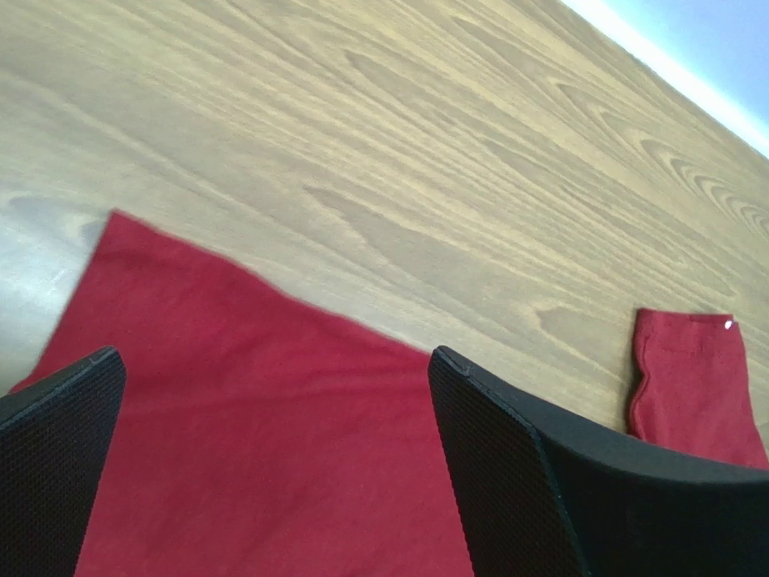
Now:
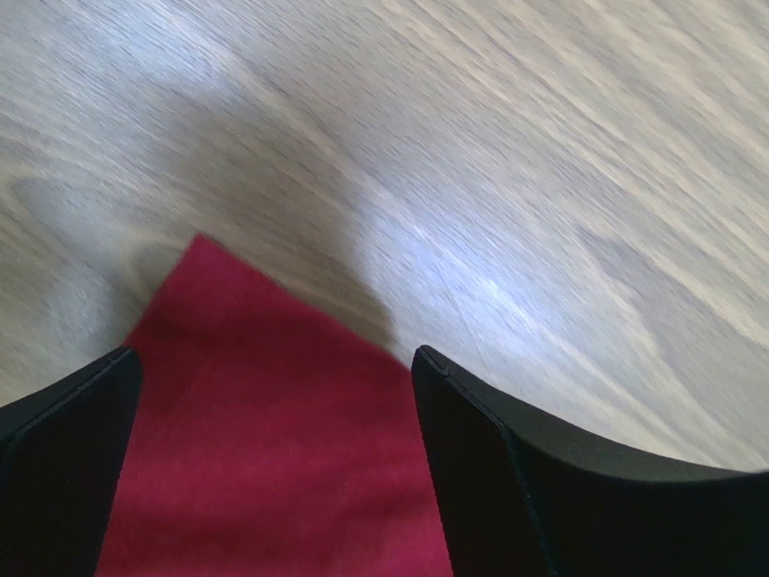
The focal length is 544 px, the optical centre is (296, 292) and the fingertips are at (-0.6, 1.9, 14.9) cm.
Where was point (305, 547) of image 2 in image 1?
[208, 372]
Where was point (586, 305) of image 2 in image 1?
[320, 222]
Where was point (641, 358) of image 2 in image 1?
[360, 247]
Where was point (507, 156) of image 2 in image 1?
[257, 156]
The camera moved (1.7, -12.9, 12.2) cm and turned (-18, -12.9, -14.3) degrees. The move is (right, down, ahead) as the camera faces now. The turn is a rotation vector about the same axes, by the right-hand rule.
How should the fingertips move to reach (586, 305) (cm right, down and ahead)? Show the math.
Same point in image 1: (320, 222)
Lens distortion: small
With the camera's turn undone = (320, 222) rotated by (18, 12.9, 14.3) degrees = (497, 55)
Shift in y = 55 − 305 = -250 px
Pixels from centre = 55 − 292 = -237 px
Depth = (focal length × move down − pixels from centre × move ahead) / shift = (544 × (-12.9) − (-237) × 12.2) / (-250) = (-7017.6 − (-2891.4)) / (-250) = -4126.2 / (-250) = 16.5 cm
Right of the camera = (x − centre x) × depth / focal length = (586 − 296) × 16.5 / 544 = 8.8 cm
Down from the camera = (y − centre y) × depth / focal length = (305 − 292) × 16.5 / 544 = 0.4 cm
From the fingertips = (right, down, depth) − fingertips = (8.8, 0.4, 16.5) − (-0.6, 1.9, 14.9) = (9.4, -1.5, 1.6) cm
Would the fingertips close on that exact spot? no
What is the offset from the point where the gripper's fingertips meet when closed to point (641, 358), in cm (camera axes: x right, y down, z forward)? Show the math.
Same point in image 1: (360, 247)
Lens distortion: small
With the camera's turn undone = (360, 247) rotated by (18, 12.9, 14.3) degrees = (534, 94)
Shift in y = 94 − 358 = -264 px
Pixels from centre = 94 − 292 = -198 px
Depth = (focal length × move down − pixels from centre × move ahead) / shift = (544 × (-12.9) − (-198) × 12.2) / (-264) = (-7017.6 − (-2415.6)) / (-264) = -4602 / (-264) = 17.4 cm
Right of the camera ≈ 11.2 cm
Down from the camera ≈ 2.1 cm
From the fingertips = (right, down, depth) − fingertips = (11.2, 2.1, 17.4) − (-0.6, 1.9, 14.9) = (11.8, 0.2, 2.5) cm
Would the fingertips close on that exact spot? no
